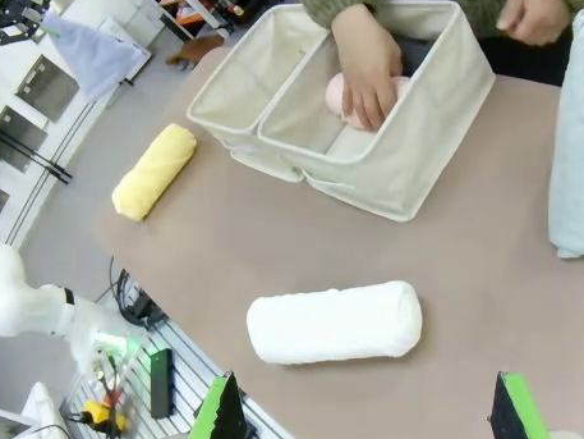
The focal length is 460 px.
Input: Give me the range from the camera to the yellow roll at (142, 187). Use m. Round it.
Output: The camera is 0.88 m from the yellow roll at (142, 187).
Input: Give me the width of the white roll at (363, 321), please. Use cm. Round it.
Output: I'd estimate 8 cm.
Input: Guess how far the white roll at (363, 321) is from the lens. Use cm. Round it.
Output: 51 cm from the camera.
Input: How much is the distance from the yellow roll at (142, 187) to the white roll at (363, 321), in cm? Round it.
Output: roughly 63 cm
